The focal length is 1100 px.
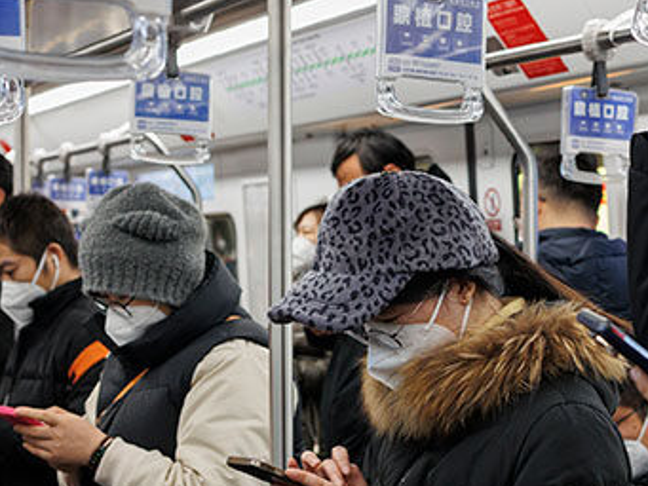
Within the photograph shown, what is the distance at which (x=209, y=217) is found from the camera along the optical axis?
25.9 feet

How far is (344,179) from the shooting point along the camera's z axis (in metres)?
3.70

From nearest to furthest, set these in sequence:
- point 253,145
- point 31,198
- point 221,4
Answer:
point 221,4 → point 31,198 → point 253,145

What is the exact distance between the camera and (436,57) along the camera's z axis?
203cm

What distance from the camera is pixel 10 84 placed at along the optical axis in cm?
180

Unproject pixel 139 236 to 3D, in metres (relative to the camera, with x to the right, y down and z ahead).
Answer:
(-0.45, -0.02, 2.71)

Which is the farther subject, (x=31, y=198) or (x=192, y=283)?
(x=31, y=198)

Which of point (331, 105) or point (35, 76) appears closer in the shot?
point (35, 76)

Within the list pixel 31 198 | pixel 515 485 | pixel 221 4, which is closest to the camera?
pixel 515 485

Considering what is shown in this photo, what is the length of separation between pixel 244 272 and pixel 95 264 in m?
4.42

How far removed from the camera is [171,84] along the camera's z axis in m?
3.13

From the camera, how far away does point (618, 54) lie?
13.1 ft

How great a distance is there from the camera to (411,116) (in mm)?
1995

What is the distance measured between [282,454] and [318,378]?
1298 mm

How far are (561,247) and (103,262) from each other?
1895mm

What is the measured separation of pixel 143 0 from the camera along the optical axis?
4.18 feet

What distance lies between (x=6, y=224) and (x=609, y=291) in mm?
2081

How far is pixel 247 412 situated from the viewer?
8.24ft

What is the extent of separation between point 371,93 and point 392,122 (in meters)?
0.41

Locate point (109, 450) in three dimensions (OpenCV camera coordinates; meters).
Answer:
(-0.48, 0.47, 2.48)

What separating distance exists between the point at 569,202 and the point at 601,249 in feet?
0.70

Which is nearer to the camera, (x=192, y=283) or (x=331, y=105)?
(x=192, y=283)

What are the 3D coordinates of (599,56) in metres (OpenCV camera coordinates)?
(0.69, -0.47, 2.72)
